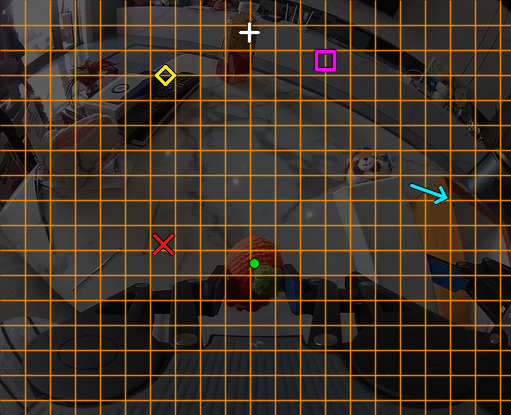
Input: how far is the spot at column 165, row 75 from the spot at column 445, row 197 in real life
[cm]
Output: 52.2 cm.
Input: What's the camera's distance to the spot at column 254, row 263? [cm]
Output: 14.2 cm.
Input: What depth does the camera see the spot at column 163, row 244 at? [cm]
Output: 24.4 cm.
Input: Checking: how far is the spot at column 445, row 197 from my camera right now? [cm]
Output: 24.2 cm.
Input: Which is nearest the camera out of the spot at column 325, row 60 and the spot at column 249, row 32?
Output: The spot at column 249, row 32.
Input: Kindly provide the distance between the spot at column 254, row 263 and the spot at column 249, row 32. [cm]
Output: 41.9 cm.
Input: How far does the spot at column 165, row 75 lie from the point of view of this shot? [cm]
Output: 39.3 cm.
